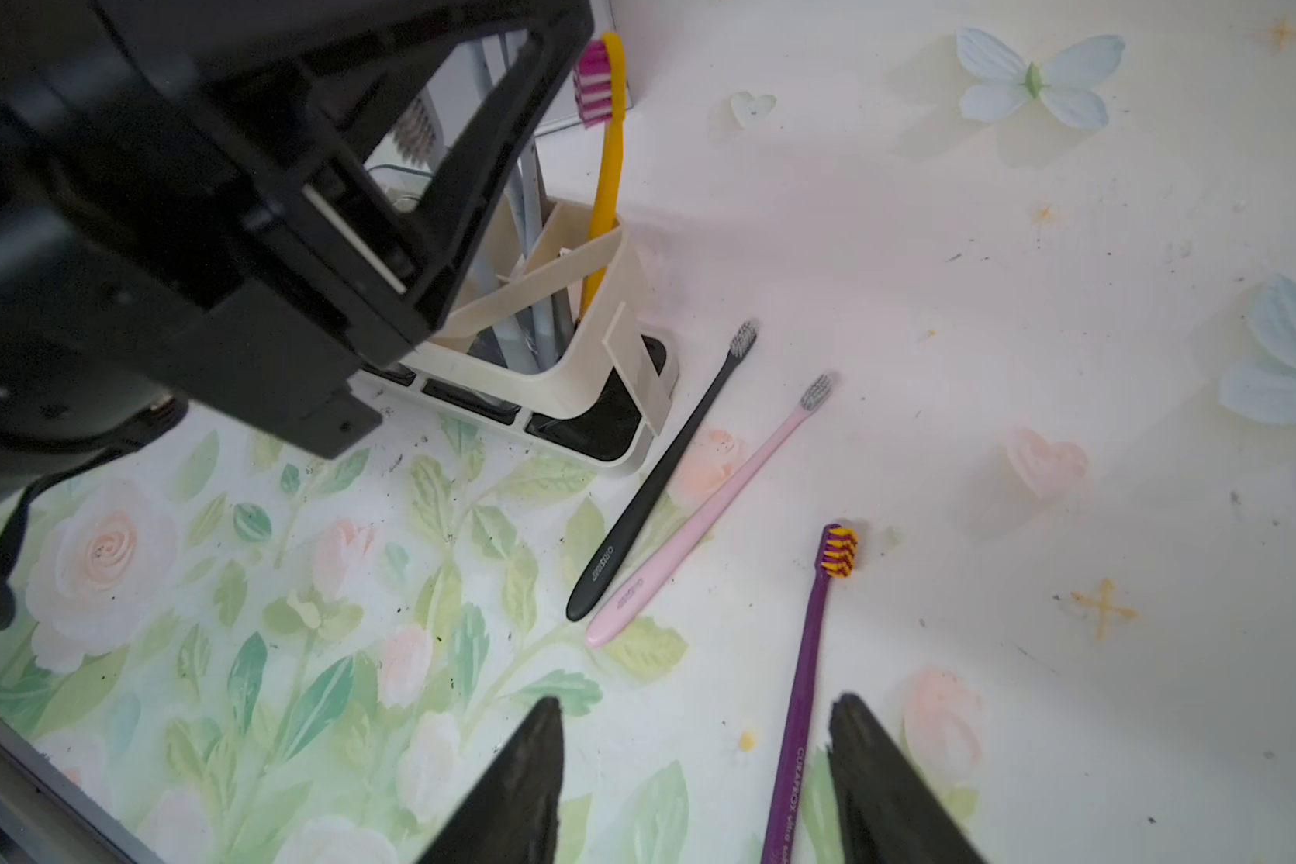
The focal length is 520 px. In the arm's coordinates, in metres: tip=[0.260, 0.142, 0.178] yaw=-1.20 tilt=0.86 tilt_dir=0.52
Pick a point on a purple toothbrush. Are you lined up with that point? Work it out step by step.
Purple toothbrush: pixel (810, 643)
Spot straight below the gripper: (759, 672)
Gap right in the picture ≈ 0.025 m
Gap up in the picture ≈ 0.013 m
Picture right, in the arm's axes = (cos(yaw), sin(yaw)) = (cos(-1.20), sin(-1.20)) = (0.362, -0.932)
Picture up, in the arm's axes = (-sin(yaw), cos(yaw)) = (0.932, 0.362)
Move = gap right × picture right + gap up × picture up = 0.025 × (0.362, -0.932) + 0.013 × (0.932, 0.362) = (0.021, -0.019) m
New position = tip + move = (0.260, 0.142) + (0.021, -0.019) = (0.281, 0.123) m
Distance to move = √(0.021² + (-0.019)²) = 0.028 m
Lined up (within 0.02 m)? 0.028 ≥ 0.02, so no
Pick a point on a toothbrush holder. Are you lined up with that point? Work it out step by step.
Toothbrush holder: pixel (584, 337)
Spot straight below the gripper: (759, 672)
Gap right in the picture ≈ -0.057 m
Gap up in the picture ≈ 0.115 m
Picture right, in the arm's axes = (cos(yaw), sin(yaw)) = (cos(-1.20), sin(-1.20)) = (0.362, -0.932)
Picture up, in the arm's axes = (-sin(yaw), cos(yaw)) = (0.932, 0.362)
Move = gap right × picture right + gap up × picture up = -0.057 × (0.362, -0.932) + 0.115 × (0.932, 0.362) = (0.087, 0.095) m
New position = tip + move = (0.260, 0.142) + (0.087, 0.095) = (0.347, 0.237) m
Distance to move = √(0.087² + 0.095²) = 0.129 m
Lined up (within 0.02 m)? 0.129 ≥ 0.02, so no
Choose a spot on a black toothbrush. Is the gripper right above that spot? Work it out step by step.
Black toothbrush: pixel (658, 474)
Spot straight below the gripper: (759, 672)
Gap right in the picture ≈ -0.053 m
Gap up in the picture ≈ 0.093 m
Picture right, in the arm's axes = (cos(yaw), sin(yaw)) = (cos(-1.20), sin(-1.20)) = (0.362, -0.932)
Picture up, in the arm's axes = (-sin(yaw), cos(yaw)) = (0.932, 0.362)
Move = gap right × picture right + gap up × picture up = -0.053 × (0.362, -0.932) + 0.093 × (0.932, 0.362) = (0.067, 0.083) m
New position = tip + move = (0.260, 0.142) + (0.067, 0.083) = (0.327, 0.225) m
Distance to move = √(0.067² + 0.083²) = 0.107 m
Lined up (within 0.02 m)? 0.107 ≥ 0.02, so no
